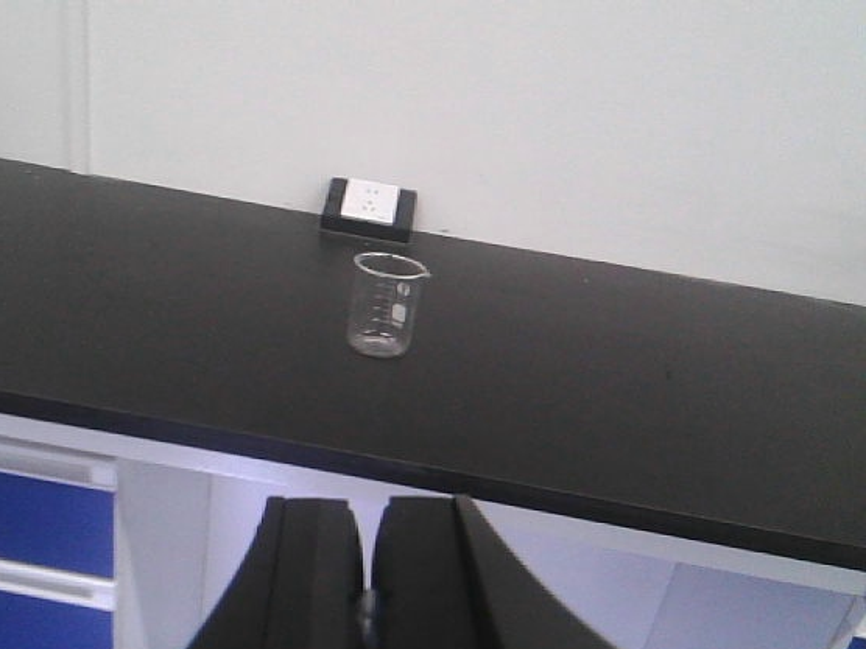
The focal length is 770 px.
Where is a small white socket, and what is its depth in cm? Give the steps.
Pixel: (369, 201)
Opposite edges: (344, 197), (396, 206)
Apparent span = sqrt((396 - 344)^2 + (206 - 197)^2) = 53 px
True span ≈ 8.6 cm
Depth = focal length * true span / apparent span = 770 * 8.6 / 53 = 124.9 cm
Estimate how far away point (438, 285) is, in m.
1.074
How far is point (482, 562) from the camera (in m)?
0.098
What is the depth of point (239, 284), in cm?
96.8
